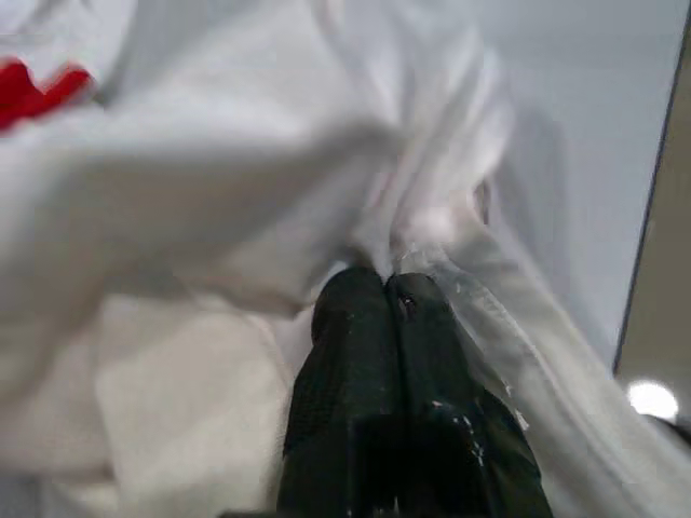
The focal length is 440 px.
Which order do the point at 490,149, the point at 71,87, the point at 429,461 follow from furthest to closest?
the point at 71,87, the point at 490,149, the point at 429,461

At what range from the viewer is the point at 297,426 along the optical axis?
61 mm

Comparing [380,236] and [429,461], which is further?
[380,236]

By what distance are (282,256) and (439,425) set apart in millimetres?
51

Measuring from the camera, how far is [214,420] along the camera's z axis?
0.296ft

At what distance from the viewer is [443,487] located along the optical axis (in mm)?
58

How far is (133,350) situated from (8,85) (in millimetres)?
188

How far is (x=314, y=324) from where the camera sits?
7.9 centimetres

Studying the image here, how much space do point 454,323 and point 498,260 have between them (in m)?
0.038

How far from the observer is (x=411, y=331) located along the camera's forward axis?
0.223ft

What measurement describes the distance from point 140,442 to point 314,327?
4.7 centimetres

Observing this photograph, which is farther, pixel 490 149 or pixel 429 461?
pixel 490 149

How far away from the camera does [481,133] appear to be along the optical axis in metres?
0.117

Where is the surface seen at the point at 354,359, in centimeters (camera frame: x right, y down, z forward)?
(0.1, 1.4, 6.2)

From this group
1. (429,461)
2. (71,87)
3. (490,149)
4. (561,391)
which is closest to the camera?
(429,461)

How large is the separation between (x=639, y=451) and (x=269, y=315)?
76 mm

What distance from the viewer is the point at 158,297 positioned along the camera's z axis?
0.323 ft

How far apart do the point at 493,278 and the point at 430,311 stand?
0.121ft

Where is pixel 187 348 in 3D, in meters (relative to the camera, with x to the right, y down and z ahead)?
(-0.036, 0.020, 0.098)

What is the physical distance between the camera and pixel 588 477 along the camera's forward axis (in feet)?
0.256

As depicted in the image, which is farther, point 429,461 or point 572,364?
point 572,364

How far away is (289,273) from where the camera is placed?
0.095 meters

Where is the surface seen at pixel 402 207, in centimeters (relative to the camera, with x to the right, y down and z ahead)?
(1.3, -1.2, 10.2)
